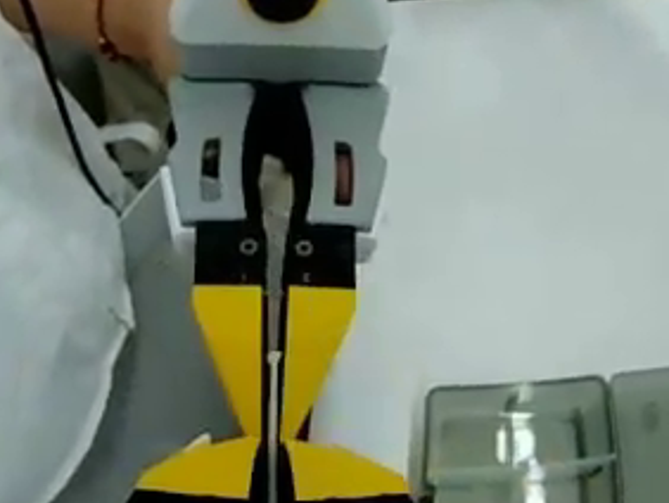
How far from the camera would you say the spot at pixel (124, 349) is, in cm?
Approximately 27.3 centimetres.
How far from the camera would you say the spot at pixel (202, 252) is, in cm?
Approximately 15.0 centimetres.
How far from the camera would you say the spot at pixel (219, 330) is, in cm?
Approximately 14.1 centimetres.
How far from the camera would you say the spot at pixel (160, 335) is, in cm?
Approximately 29.5 centimetres.
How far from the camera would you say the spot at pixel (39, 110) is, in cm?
Approximately 22.7 centimetres.
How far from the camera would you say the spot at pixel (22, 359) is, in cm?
Approximately 18.5 centimetres.
